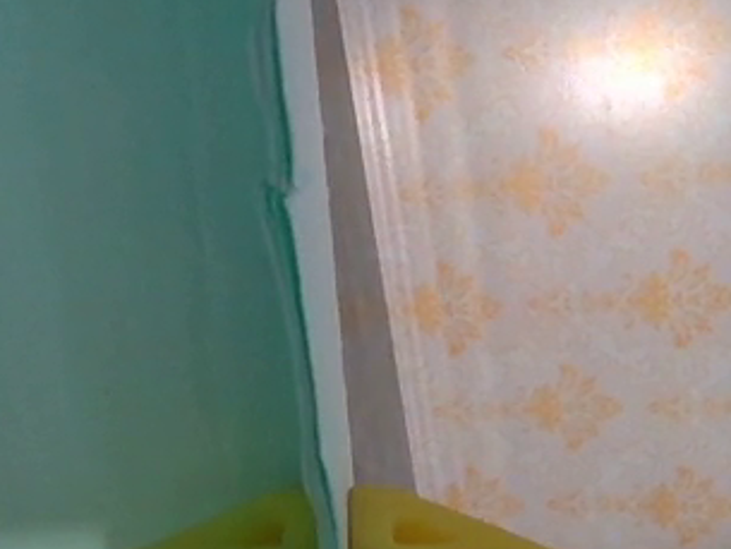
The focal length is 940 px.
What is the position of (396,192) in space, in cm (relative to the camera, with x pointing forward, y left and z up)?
(50.6, -1.7, 4.5)

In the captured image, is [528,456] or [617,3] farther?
[528,456]

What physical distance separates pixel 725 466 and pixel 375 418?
20.8 centimetres

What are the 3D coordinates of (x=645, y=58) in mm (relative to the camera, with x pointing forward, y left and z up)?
(446, -135, 104)

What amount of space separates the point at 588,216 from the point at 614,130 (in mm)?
50

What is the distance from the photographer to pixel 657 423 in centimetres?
54.7

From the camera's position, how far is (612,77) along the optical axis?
45.3 centimetres

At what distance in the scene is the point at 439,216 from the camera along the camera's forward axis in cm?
50.8

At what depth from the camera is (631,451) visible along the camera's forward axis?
560 millimetres

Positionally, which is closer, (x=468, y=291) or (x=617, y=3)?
(x=617, y=3)

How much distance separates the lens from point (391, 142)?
19.35 inches

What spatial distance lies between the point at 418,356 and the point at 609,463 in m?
0.13

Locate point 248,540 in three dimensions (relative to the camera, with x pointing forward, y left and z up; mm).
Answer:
(83, 10, -23)

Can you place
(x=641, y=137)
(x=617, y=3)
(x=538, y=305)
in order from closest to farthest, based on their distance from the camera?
(x=617, y=3) < (x=641, y=137) < (x=538, y=305)

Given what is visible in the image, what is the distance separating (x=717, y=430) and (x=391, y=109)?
26.0 cm

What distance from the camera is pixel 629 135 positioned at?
466mm

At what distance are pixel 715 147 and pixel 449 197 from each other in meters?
0.14

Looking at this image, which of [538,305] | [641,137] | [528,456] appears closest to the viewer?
[641,137]

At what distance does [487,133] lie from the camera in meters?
0.48

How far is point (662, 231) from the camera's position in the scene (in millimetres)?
488

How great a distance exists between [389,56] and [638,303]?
0.19 m

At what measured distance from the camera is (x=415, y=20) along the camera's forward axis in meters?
0.46
